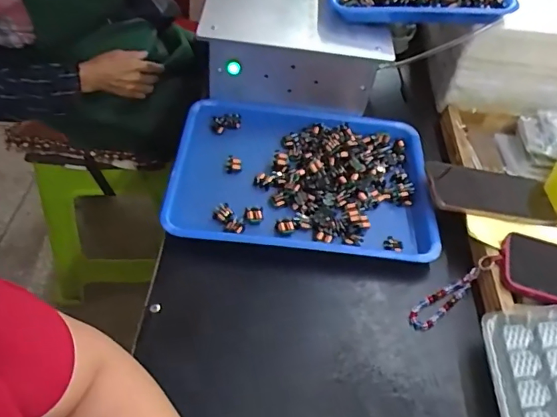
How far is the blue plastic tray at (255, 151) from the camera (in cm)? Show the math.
Opposite edges: (162, 204), (440, 232)
True span ~ 37.0 cm
Span in pixels = sqrt((440 - 162)**2 + (232 - 204)**2) = 279 px
Focal length ~ 490 px
Distance from the camera = focal length * true span / span in pixels = 490 * 37.0 / 279 = 65.0 cm
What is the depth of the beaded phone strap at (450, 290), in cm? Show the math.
Opposite edges: (416, 330), (494, 254)
True span ~ 12.4 cm
Span in pixels = sqrt((494 - 416)**2 + (330 - 254)**2) = 109 px
Distance from the camera = focal length * true span / span in pixels = 490 * 12.4 / 109 = 55.7 cm
